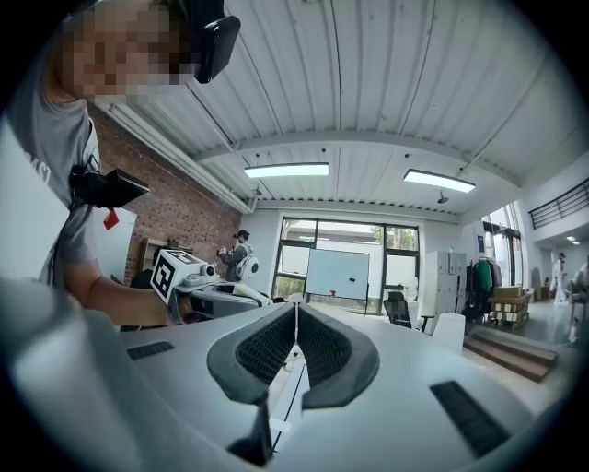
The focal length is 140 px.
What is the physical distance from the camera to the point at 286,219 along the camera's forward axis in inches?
146.12

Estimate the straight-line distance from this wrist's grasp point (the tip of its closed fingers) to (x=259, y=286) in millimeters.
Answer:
3400

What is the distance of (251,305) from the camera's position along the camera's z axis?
0.529ft

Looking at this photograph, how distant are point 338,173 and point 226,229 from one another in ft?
8.907

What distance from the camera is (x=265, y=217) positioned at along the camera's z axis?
356.7 cm

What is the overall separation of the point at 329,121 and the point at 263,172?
1.080 m

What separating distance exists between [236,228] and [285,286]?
197.5 cm

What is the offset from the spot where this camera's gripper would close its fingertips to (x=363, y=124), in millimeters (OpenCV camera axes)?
(771, -1294, 1128)

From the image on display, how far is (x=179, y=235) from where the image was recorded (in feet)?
6.491

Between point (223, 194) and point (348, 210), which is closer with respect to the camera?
point (223, 194)

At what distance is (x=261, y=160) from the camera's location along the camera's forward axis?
6.918 ft

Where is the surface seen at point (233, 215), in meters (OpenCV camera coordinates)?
(-1.573, -0.502, 3.343)

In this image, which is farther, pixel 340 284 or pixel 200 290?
pixel 340 284

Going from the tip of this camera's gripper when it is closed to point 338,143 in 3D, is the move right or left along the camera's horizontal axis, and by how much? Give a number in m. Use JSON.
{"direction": "right", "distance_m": 0.495}

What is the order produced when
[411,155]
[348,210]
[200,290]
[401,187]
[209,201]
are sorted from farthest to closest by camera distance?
1. [348,210]
2. [209,201]
3. [401,187]
4. [411,155]
5. [200,290]

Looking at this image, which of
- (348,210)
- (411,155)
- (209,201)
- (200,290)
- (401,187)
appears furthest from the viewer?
(348,210)

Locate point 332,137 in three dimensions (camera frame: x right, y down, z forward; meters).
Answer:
(0.426, -1.106, 1.368)

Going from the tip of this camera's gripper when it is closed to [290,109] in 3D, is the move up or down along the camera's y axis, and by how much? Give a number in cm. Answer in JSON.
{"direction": "up", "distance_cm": 142.4}

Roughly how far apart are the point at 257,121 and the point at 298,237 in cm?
265.3

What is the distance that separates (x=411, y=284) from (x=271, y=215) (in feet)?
11.550

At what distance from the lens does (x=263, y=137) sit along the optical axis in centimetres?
161.6

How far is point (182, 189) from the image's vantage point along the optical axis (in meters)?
1.958

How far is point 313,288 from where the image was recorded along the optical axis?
8.454ft

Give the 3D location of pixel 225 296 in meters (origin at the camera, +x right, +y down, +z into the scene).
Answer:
(-0.095, 0.083, 0.168)

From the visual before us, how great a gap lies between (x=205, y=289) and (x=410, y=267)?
12.858 ft

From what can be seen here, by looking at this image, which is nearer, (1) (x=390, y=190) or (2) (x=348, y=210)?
(1) (x=390, y=190)

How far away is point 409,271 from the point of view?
106.62 inches
